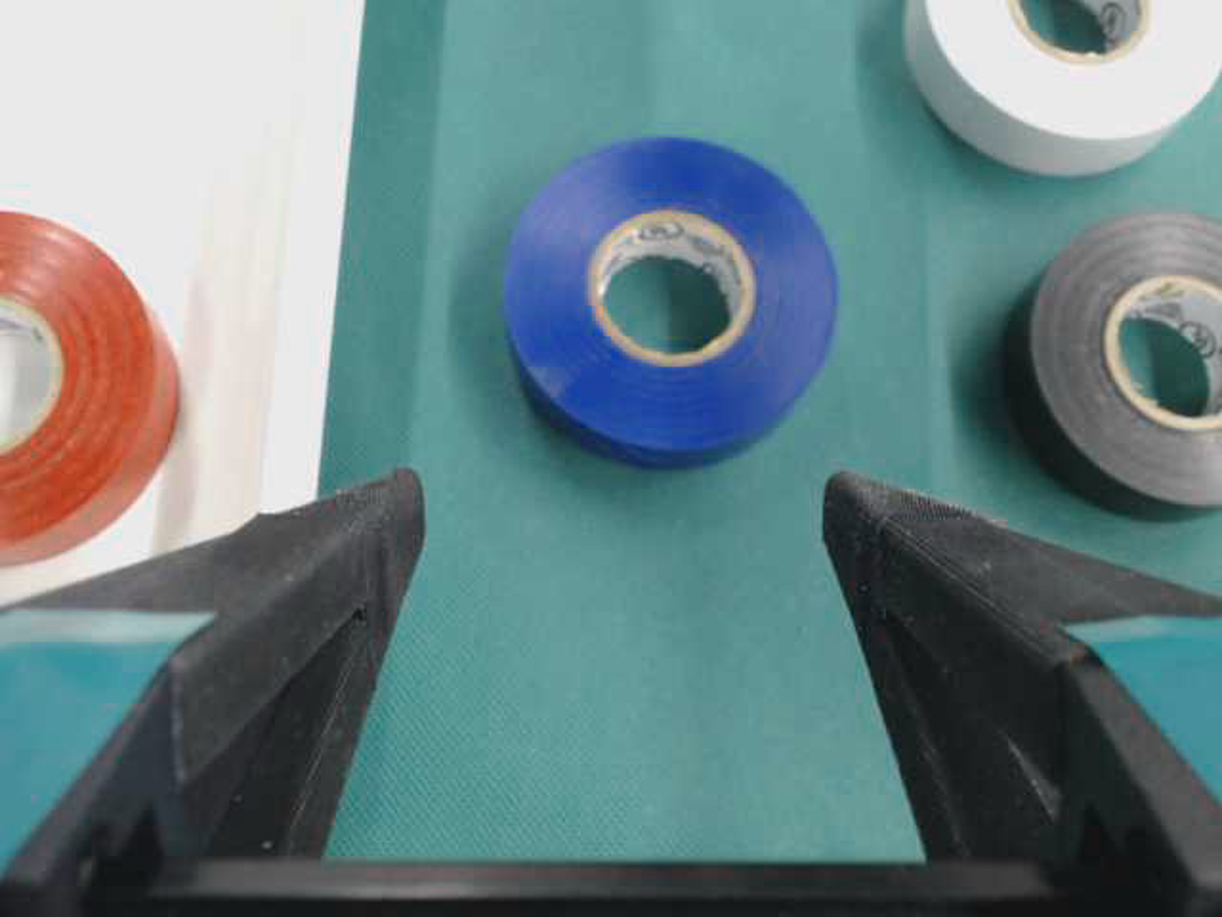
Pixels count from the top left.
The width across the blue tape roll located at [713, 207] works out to 72 mm.
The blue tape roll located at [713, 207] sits 272 mm from the camera.
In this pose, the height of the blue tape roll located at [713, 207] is 17 mm.
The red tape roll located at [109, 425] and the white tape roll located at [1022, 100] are 216 mm apart.
